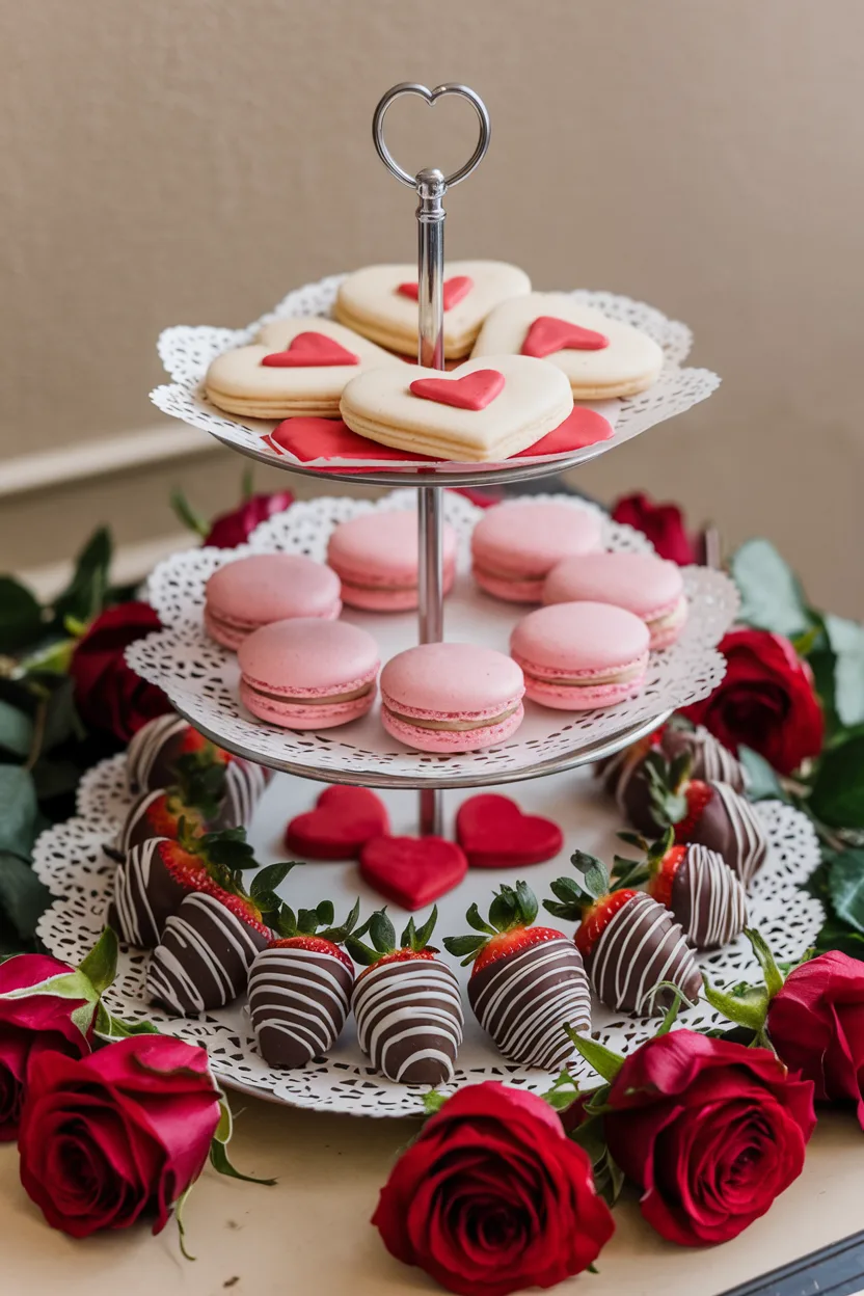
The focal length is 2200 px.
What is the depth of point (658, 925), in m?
0.683
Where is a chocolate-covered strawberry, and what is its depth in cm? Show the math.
Position in the image: (523, 980)
Endpoints: (495, 895), (557, 1067)
Size in the image = sqrt((557 - 495)**2 + (1067 - 895)**2) = 183 px
Actual size ~ 5.5 cm
Distance from the camera = focal length * actual size / size in the image = 2200 * 5.5 / 183 = 66.1 cm
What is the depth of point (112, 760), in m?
0.824
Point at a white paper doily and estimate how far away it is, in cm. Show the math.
Position in the image: (313, 886)
Endpoints: (41, 937), (817, 918)
Size in the image = sqrt((817 - 41)**2 + (937 - 918)**2) = 776 px
Actual size ~ 26.3 cm
Distance from the camera = focal length * actual size / size in the image = 2200 * 26.3 / 776 = 74.6 cm
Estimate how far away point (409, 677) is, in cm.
69.0
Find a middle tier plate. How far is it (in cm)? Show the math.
Position in the image: (464, 620)
Endpoints: (127, 651), (723, 672)
Size in the image = sqrt((723 - 127)**2 + (672 - 651)**2) = 596 px
Actual size ~ 19.7 cm
Distance from the camera = focal length * actual size / size in the image = 2200 * 19.7 / 596 = 72.7 cm
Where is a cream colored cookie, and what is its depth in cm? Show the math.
Position in the image: (451, 423)
Endpoints: (342, 412), (570, 402)
Size in the image = sqrt((570 - 342)**2 + (412 - 402)**2) = 228 px
Actual size ~ 6.7 cm
Distance from the camera = focal length * actual size / size in the image = 2200 * 6.7 / 228 = 64.6 cm
